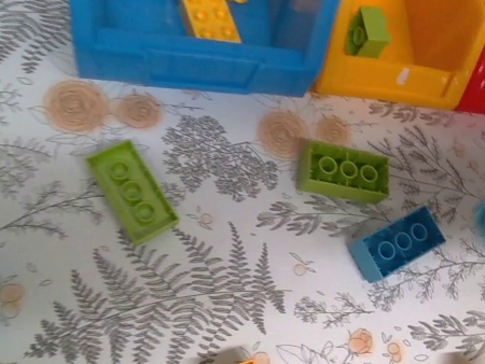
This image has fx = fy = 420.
For a grab at the centre of this view, which way should the robot correct to get the blue bin @ (130, 37), right or left?
left
Would shifting the green brick @ (128, 184) to the right, in the camera's view, reduce its clearance from the lime-green brick @ (368, 39)?
yes
To push the lime-green brick @ (368, 39) out of the shot without it ever being centred, should the camera turn right or left?
left
If someone viewed this photo upside down, would the green brick @ (128, 184) look higher than the lime-green brick @ (368, 39) to them?
yes
